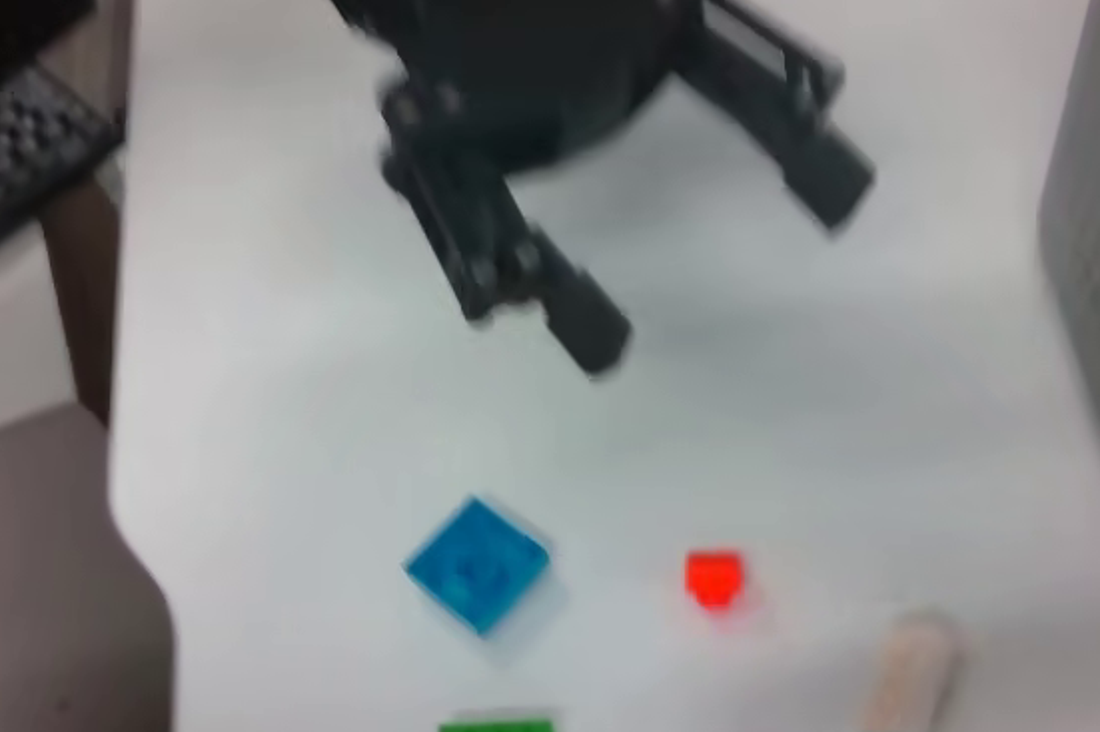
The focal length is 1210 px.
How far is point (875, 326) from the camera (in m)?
0.388
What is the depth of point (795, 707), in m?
0.329
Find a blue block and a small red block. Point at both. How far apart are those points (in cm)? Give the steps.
Blue block: pixel (478, 563), depth ≈ 35.8 cm
Small red block: pixel (713, 573), depth ≈ 33.9 cm
Difference in the image plane ≈ 6.7 cm
Depth difference = 35.8 − 33.9 = 1.9 cm
Total distance = √(difference in the image plane² + depth difference²) = √(6.7² + 1.9²) = 7.0 cm
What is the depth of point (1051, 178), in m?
0.361
